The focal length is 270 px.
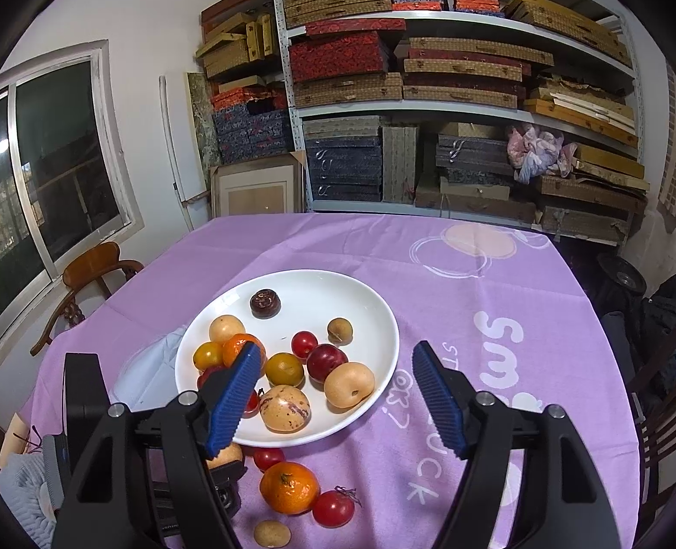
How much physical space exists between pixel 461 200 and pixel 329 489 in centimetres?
124.6

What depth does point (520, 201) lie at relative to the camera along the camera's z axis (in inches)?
40.30

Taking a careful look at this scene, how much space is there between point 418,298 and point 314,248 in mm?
241

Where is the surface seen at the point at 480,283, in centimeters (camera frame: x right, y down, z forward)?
(22.2, 1.3, 37.3)

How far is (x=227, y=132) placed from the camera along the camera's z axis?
4.654 feet

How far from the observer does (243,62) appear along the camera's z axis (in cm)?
110.8

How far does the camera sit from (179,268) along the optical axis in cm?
53.0

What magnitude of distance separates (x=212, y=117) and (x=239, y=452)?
6.033 ft

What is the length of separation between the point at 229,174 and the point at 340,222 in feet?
3.76

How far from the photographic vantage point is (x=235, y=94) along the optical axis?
4.212 feet

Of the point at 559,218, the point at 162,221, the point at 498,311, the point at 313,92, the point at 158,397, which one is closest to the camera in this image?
the point at 158,397

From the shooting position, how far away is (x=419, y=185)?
50.09 inches

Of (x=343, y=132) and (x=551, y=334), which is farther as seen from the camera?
(x=343, y=132)

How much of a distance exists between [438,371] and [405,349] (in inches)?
8.35

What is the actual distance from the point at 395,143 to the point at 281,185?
0.62 m

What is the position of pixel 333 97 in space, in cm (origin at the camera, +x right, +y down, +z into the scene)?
(-1.8, -84.3, 106.6)

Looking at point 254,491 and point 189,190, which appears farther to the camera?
point 189,190

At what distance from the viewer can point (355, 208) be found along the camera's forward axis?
1.40 metres

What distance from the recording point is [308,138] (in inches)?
49.86

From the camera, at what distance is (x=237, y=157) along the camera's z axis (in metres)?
1.50

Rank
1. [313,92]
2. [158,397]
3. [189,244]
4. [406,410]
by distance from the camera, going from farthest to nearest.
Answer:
[313,92] > [189,244] > [158,397] > [406,410]

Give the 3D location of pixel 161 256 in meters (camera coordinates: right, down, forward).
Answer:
(-0.472, -0.049, 0.599)

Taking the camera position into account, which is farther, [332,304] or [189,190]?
[189,190]
